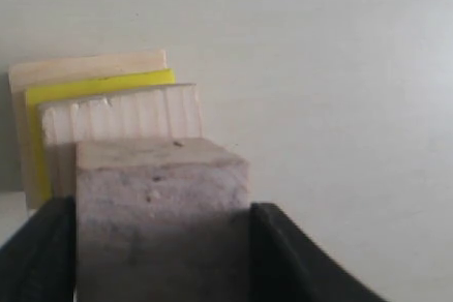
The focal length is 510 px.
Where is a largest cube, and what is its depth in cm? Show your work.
Position in the image: (161, 204)
Endpoints: (78, 240), (247, 240)
Apparent size = 247 − 78 = 169 px
True size ≈ 3.6 cm
Depth = focal length × true size / apparent size = 510 × 3.6 / 169 = 10.9 cm
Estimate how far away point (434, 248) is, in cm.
40.8
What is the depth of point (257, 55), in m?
0.36
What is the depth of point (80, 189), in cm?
10.6
